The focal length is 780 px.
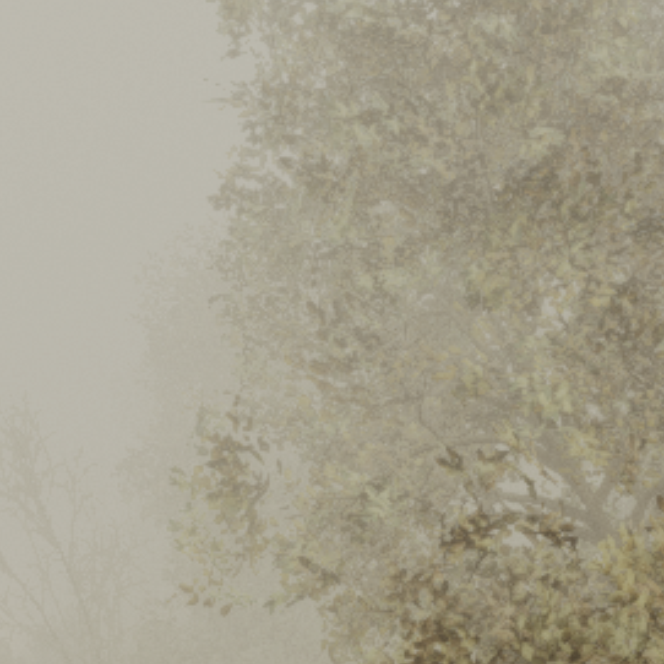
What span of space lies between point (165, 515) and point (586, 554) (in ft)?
49.1

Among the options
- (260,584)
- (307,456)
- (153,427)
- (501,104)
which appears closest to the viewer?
(501,104)

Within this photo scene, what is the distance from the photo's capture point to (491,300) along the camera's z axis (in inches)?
290

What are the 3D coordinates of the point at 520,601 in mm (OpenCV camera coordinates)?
(1707, 2461, 7072)

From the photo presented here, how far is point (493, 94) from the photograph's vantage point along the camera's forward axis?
23.6 feet

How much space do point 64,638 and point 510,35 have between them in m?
30.3

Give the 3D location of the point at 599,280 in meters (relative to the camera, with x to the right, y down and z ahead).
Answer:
(2.58, -0.49, 7.67)

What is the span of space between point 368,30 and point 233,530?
592cm

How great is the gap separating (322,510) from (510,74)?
541 centimetres

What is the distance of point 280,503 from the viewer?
23022 mm

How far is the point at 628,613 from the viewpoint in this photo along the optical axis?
5343 millimetres

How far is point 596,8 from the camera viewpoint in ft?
24.0

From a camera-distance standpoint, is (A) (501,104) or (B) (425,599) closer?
(A) (501,104)

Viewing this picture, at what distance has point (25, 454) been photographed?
58.5 ft

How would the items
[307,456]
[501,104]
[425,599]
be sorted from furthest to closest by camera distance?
[307,456]
[425,599]
[501,104]

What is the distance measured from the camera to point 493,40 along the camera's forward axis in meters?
7.80

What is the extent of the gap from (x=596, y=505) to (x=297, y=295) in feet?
17.0

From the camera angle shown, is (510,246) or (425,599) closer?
(510,246)

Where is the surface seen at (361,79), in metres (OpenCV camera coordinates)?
(0.32, -2.82, 8.94)

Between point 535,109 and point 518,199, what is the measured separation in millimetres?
842

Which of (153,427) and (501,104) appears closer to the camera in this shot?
(501,104)

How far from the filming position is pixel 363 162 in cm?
868

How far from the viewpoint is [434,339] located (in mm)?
12083
